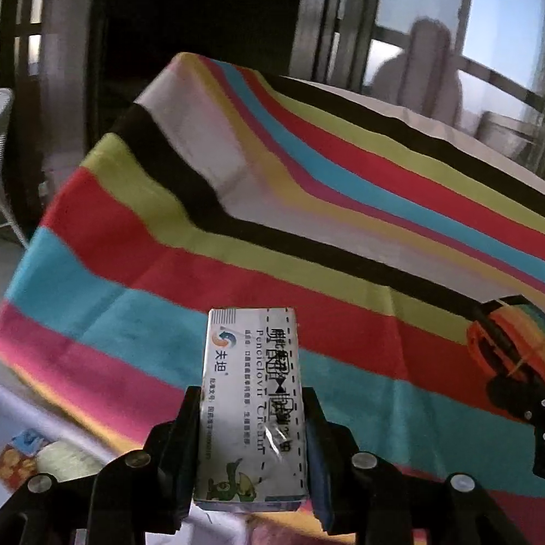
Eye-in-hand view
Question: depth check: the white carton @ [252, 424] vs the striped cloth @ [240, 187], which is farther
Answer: striped cloth

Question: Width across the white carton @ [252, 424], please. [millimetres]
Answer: 32

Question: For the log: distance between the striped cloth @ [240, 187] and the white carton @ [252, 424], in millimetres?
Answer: 334

